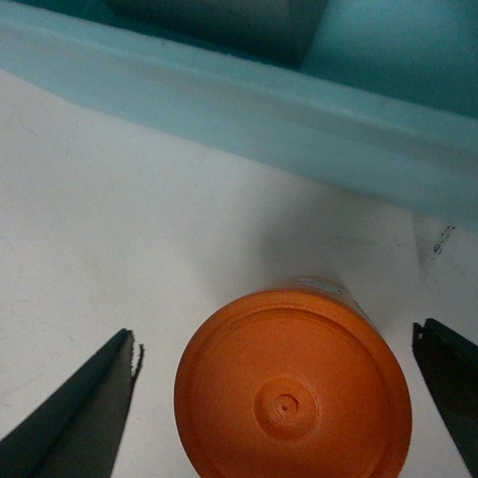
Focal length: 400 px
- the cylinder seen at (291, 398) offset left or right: Right: 0.5 centimetres
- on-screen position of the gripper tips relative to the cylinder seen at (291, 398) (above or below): Above
